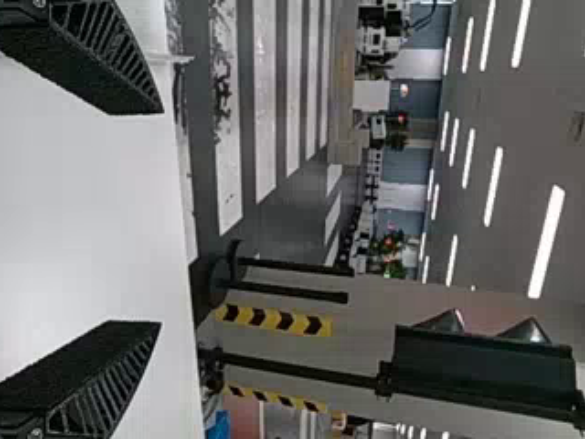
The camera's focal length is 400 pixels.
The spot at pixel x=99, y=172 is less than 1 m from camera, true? yes
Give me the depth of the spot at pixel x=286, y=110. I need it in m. approx. 4.0 m
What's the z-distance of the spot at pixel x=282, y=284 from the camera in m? approx. 3.2 m
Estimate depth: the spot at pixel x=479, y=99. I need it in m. approx. 7.6 m
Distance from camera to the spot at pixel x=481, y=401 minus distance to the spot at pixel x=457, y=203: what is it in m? approx. -7.3 m
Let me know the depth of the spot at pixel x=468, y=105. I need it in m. approx. 8.6 m
